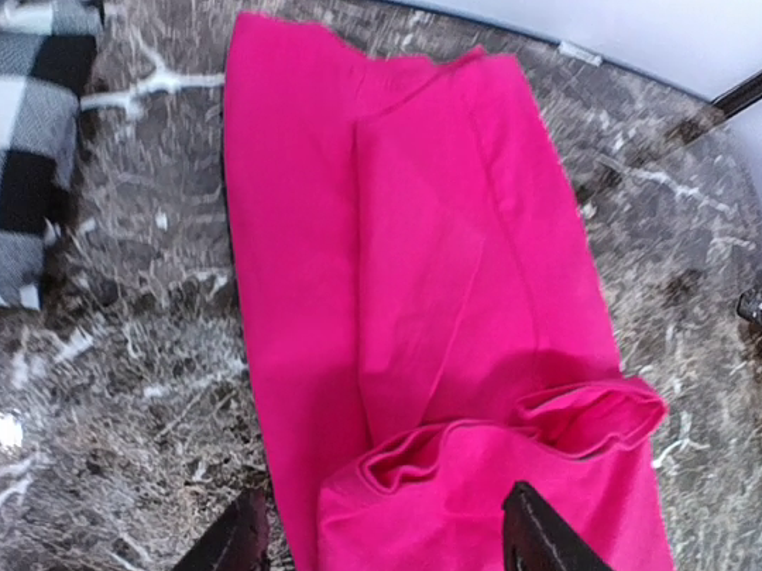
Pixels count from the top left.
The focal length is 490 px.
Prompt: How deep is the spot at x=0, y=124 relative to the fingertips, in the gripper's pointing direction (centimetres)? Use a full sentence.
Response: Along the gripper's pointing direction, the spot at x=0, y=124 lies ahead of the fingertips by 10.4 centimeters.

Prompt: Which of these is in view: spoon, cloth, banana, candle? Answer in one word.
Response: Cloth

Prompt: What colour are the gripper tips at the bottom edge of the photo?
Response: The gripper tips are black.

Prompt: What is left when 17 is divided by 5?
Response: A remainder of 2

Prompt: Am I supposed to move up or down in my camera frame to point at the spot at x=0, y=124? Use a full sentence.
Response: Aiming the end effector at the spot at x=0, y=124 requires, in the camera image, a move up.

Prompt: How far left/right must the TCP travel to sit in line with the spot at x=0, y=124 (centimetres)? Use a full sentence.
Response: The arm's lateral step to align the jaws with the spot at x=0, y=124 is 16.3 centimeters left.

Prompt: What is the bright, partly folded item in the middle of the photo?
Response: It is a piece of cloth, possibly a garment, lying partly folded over itself.

